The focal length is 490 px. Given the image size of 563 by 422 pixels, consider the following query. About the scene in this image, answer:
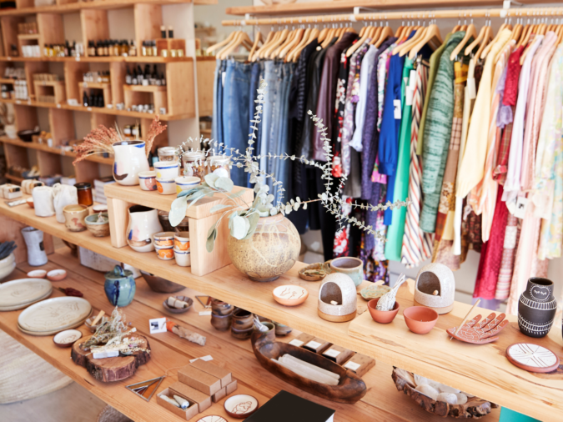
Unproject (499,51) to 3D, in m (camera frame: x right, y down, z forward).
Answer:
(1.06, -0.78, 2.35)

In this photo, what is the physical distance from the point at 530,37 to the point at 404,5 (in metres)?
0.76

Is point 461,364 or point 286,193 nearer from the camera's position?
point 461,364

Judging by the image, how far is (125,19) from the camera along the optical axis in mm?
4472

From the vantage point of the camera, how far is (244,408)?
146cm

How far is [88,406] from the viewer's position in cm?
245

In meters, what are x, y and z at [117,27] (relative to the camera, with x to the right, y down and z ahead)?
(-1.51, -1.69, 4.57)

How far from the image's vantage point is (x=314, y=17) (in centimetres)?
305

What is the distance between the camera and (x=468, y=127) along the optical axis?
247 centimetres

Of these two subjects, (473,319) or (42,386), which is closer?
(473,319)

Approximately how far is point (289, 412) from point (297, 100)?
2118mm

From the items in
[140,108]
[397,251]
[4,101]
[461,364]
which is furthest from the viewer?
[4,101]

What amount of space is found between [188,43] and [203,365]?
3.06 m

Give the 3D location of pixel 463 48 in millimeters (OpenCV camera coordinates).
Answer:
(954, -851, 2529)

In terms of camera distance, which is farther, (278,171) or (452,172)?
(278,171)

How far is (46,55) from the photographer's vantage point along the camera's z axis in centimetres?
504

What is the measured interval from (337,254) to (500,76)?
1385mm

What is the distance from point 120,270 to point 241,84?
169 cm

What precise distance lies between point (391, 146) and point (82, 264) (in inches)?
69.6

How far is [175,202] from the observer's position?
1.33 m

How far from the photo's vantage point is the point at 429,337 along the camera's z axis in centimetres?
111

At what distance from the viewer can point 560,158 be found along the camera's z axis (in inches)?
91.1

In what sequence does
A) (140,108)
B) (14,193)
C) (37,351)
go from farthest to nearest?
1. (140,108)
2. (14,193)
3. (37,351)
